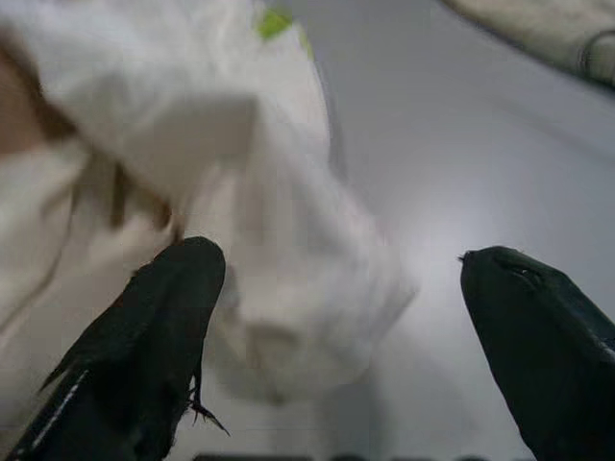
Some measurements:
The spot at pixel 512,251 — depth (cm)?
9.0 cm
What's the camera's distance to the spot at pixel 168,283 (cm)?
7.3 cm
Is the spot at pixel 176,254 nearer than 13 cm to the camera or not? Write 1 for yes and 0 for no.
1
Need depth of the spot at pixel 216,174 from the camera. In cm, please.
14.9 cm
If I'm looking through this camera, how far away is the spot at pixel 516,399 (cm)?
7.9 cm
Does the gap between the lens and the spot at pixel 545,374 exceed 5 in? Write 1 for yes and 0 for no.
0
